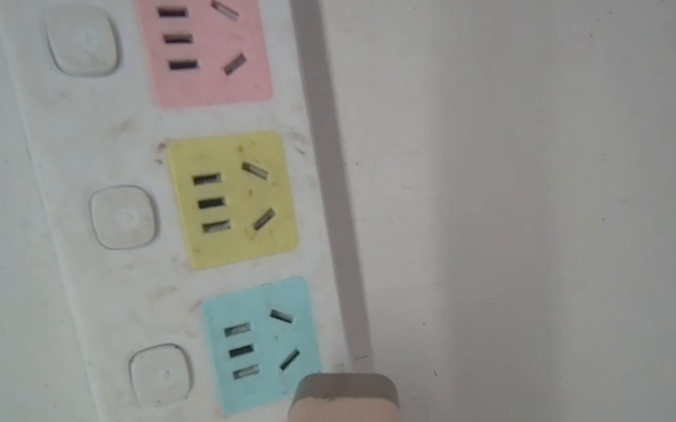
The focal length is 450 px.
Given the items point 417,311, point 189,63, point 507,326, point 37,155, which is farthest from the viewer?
point 507,326

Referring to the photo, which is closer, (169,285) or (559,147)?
(169,285)

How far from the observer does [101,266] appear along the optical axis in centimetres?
12.2

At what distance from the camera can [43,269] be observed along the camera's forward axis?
13.7cm

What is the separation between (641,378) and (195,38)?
0.328 m

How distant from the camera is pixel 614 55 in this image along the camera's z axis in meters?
0.299

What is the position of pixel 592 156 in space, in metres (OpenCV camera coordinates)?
(0.150, -0.027, 0.285)

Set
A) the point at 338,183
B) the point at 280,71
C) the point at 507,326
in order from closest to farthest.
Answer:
the point at 280,71
the point at 338,183
the point at 507,326

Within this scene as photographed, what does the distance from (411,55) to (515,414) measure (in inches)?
7.27

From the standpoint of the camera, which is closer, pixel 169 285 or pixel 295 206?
pixel 169 285

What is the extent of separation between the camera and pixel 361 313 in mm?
196

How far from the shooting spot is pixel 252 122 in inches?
6.12

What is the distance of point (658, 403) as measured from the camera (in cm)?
30.6

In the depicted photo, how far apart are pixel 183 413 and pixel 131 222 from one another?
5.8 cm

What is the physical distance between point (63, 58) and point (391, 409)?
4.69 inches

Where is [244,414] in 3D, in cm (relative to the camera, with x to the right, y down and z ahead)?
(-3.1, 6.3, 13.8)

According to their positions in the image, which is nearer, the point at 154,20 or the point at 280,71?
the point at 154,20

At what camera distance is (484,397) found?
23.1cm

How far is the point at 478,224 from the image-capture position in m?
0.235

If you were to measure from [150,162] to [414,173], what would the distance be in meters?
0.125

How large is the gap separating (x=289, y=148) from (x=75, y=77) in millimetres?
70

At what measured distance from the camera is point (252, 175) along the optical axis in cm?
14.9

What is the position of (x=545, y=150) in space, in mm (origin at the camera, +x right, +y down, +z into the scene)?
(113, -29, 264)
